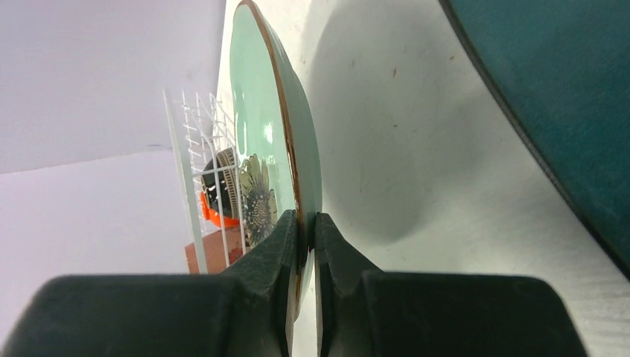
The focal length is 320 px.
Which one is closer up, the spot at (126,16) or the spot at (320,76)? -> The spot at (320,76).
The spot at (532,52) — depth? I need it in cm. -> 9.9 centimeters.
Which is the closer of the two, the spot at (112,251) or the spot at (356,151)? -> The spot at (356,151).
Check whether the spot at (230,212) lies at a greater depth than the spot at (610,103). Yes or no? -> Yes.
